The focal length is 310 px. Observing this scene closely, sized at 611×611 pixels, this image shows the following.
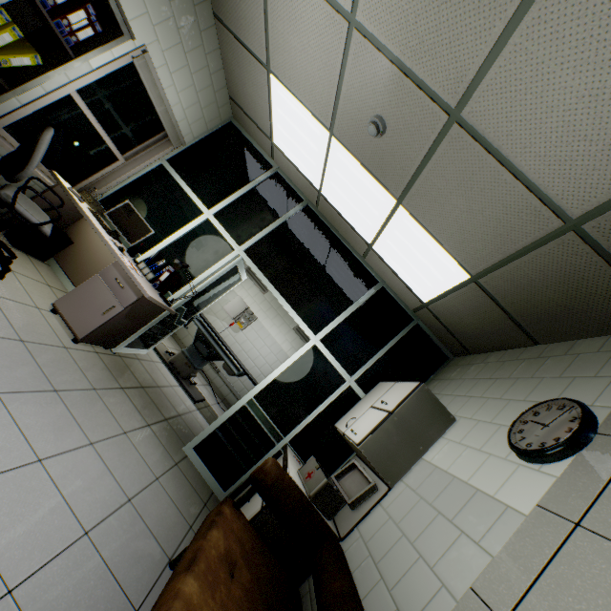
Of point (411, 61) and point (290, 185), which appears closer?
point (411, 61)

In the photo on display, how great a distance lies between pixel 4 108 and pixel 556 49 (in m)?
4.26

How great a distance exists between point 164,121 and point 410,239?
3.47 m

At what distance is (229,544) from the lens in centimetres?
178

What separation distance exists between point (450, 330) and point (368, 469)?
188 cm

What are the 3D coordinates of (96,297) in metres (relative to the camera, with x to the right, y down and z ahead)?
(-2.17, -0.08, 3.18)

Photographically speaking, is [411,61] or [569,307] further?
[569,307]

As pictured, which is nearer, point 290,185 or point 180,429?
point 180,429

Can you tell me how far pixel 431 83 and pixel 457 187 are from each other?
0.73 metres

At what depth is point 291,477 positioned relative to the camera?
243 cm

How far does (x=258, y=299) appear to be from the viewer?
25.5 ft

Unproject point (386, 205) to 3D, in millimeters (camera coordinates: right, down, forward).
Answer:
(830, -1027, 3145)

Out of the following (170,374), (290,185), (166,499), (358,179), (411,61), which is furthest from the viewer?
(170,374)

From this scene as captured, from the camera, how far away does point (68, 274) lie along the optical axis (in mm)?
3836

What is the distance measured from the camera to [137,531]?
81.4 inches

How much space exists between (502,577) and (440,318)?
2.72m

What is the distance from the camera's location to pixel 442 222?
2682mm

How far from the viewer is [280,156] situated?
169 inches

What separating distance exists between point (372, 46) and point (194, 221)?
299cm

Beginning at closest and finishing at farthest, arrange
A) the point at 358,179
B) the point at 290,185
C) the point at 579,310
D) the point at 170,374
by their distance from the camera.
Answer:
the point at 579,310
the point at 358,179
the point at 290,185
the point at 170,374

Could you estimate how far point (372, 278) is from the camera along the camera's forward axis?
426 centimetres

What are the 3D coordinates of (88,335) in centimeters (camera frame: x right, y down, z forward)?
(-221, 31, 311)

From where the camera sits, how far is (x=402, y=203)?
9.62ft
